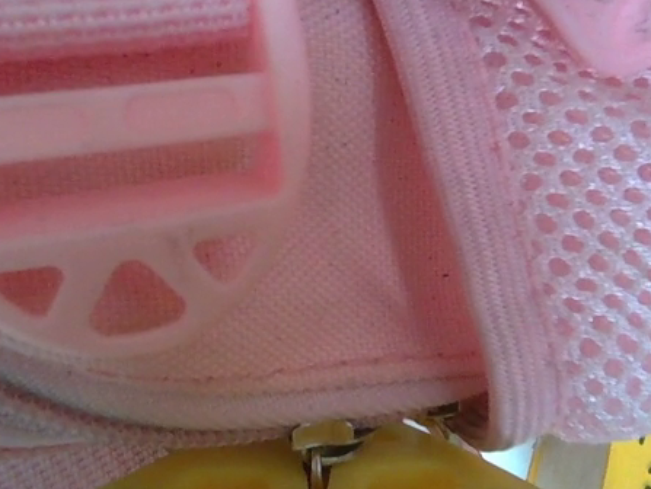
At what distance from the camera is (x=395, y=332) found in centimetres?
6.5

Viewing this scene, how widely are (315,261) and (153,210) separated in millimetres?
20

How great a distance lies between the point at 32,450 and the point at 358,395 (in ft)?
0.135

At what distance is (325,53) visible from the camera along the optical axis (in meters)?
0.061

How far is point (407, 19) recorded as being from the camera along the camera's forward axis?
0.199ft

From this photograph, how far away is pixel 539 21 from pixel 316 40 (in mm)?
26

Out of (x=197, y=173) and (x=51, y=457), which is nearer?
(x=197, y=173)

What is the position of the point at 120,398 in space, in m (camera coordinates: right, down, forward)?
(-0.023, 0.017, 0.063)

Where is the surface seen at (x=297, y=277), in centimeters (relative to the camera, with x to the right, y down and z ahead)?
(-0.3, 0.3, 6.2)

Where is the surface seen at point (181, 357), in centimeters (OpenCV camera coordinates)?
(-1.5, 1.2, 6.1)

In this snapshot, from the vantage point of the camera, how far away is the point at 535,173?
65 mm

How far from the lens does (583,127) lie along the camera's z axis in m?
0.066

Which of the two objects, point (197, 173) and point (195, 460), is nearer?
point (197, 173)

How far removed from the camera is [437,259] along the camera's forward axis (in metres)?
0.063

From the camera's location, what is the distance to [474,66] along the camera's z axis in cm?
6.3

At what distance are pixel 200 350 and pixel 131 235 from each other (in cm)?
1.8

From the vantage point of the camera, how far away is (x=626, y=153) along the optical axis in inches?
2.66

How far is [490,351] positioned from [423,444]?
23 millimetres

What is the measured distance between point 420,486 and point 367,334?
0.022 metres

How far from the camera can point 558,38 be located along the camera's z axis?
66mm
